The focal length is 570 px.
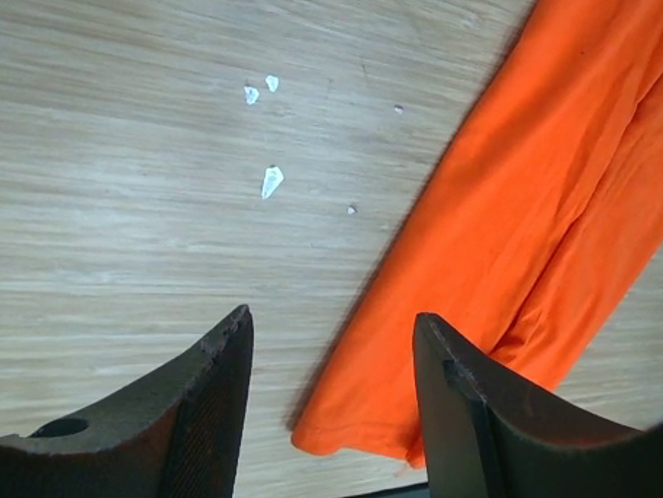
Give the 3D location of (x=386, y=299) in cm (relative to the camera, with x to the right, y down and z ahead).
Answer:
(3.1, 2.8, 31.5)

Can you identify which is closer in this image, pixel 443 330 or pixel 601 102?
pixel 443 330

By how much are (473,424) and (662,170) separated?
1.171 ft

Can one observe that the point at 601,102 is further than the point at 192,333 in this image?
Yes

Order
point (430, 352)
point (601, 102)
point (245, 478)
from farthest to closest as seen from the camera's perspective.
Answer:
point (245, 478)
point (601, 102)
point (430, 352)

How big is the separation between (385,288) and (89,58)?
0.593 feet

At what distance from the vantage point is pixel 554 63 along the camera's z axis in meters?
0.291

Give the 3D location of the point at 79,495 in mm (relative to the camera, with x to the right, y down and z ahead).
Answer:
(-22, 22, 51)

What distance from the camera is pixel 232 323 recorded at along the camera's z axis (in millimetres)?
132

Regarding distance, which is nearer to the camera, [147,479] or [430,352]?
[147,479]

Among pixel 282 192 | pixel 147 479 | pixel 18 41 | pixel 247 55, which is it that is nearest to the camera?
pixel 147 479

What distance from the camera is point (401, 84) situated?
0.888 ft

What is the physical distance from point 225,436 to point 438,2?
22.2 cm

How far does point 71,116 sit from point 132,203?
4.3cm

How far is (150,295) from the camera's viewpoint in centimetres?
26.7

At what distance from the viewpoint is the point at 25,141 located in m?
0.218

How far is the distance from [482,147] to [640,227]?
16.5cm

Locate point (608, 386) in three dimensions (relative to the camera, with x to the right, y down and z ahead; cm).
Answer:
(23.6, 11.7, 47.5)

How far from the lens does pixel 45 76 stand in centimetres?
21.1

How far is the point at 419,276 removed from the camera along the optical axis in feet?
1.060

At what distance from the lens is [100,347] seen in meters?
0.270

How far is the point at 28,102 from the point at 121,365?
12.9 cm

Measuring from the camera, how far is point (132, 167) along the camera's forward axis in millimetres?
239
